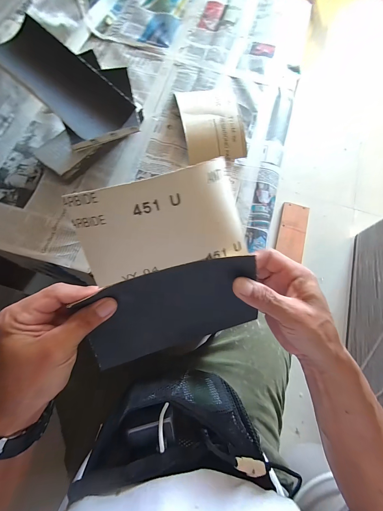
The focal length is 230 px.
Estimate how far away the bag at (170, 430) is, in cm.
29.8
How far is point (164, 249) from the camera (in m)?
0.230
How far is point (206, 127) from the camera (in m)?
0.407
